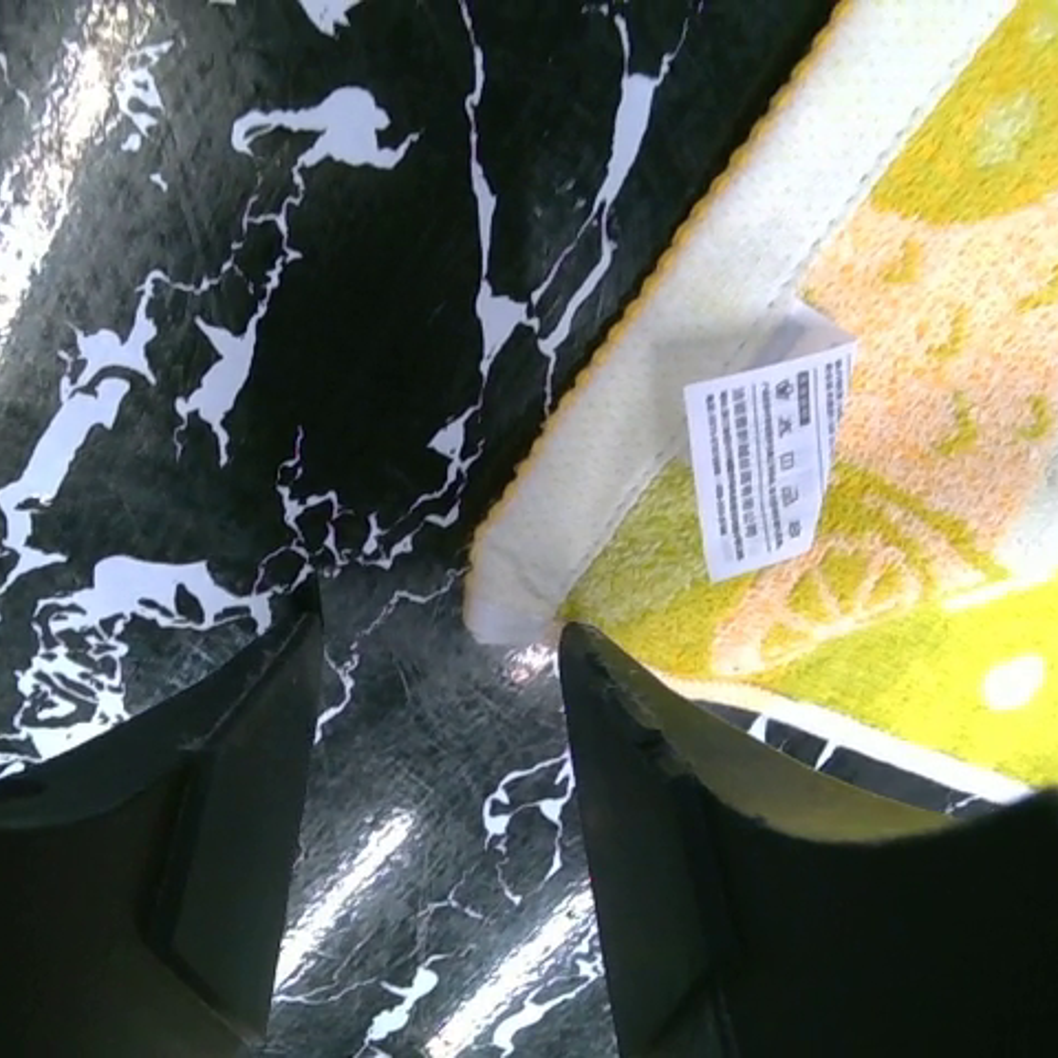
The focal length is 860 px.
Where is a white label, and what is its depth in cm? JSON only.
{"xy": [763, 424], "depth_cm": 14.2}
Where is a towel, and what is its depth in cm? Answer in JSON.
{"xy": [940, 186], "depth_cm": 12.7}
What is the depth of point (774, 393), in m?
0.14
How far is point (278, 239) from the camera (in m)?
0.12
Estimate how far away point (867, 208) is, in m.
0.13
